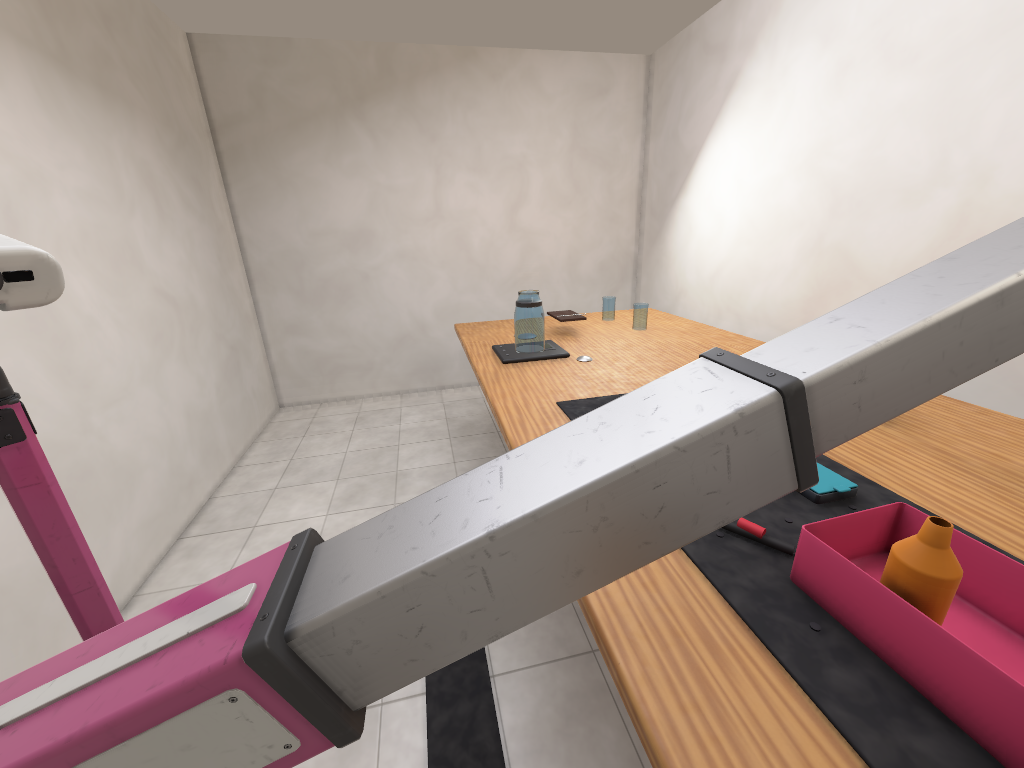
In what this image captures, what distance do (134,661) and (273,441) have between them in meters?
3.050

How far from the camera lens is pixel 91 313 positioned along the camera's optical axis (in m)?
1.633

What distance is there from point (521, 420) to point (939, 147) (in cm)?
189.9

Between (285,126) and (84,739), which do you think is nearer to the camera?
(84,739)

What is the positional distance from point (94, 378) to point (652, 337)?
2530 millimetres

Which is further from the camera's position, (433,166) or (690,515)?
(433,166)

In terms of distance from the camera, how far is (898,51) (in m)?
1.668

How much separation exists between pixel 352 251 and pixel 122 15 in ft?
5.210

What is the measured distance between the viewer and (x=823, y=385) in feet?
0.884

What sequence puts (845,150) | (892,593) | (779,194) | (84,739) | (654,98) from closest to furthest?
(84,739), (892,593), (845,150), (779,194), (654,98)

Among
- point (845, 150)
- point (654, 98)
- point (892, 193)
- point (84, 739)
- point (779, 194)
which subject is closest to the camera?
point (84, 739)

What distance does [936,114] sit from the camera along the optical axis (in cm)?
157.2

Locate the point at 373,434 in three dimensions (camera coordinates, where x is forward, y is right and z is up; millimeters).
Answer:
(2984, -996, -363)

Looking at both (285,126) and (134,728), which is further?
(285,126)

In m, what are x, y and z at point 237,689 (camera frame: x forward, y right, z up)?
(0.238, -0.158, -0.175)

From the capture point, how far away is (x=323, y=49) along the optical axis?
2820 millimetres

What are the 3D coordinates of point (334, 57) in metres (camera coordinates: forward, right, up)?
(2.846, -1.217, 2.239)

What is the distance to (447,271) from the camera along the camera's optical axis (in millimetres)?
3469

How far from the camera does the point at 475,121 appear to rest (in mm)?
3157

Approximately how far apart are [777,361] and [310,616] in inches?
13.83

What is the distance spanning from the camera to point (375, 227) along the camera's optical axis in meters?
3.243

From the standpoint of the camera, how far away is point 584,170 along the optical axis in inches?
135.69

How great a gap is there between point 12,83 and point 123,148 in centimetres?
54.0
